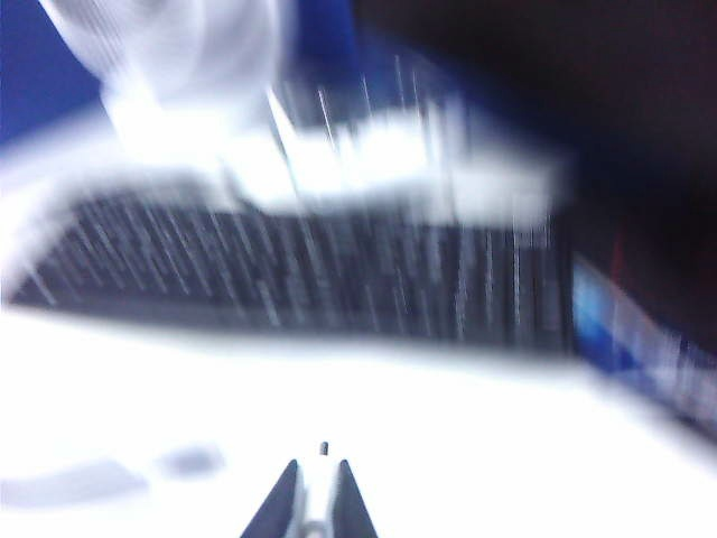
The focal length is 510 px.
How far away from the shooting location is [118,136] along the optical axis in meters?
0.631

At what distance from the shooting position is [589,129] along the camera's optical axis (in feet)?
1.037

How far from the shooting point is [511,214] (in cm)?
41.3

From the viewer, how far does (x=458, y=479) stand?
12.17 inches

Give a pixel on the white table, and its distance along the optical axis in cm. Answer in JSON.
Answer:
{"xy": [448, 426], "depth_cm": 33.1}

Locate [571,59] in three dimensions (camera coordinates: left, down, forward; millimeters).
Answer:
(-119, -119, 295)

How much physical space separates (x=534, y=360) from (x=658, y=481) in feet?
0.316

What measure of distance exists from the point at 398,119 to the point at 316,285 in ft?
0.633

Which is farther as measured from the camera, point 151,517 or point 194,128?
point 194,128

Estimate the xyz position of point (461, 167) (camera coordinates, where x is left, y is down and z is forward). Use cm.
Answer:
(-9.6, -10.0, 51.0)

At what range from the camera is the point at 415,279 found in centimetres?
37.5

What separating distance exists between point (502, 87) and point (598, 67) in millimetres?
68

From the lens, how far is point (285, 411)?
0.343 meters

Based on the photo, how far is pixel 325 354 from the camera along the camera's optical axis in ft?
1.219

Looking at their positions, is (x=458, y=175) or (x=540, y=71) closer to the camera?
(x=540, y=71)

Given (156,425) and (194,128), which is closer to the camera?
(156,425)

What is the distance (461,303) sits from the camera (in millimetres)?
356

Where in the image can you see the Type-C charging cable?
(322, 476)

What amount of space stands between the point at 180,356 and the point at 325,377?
0.110 metres
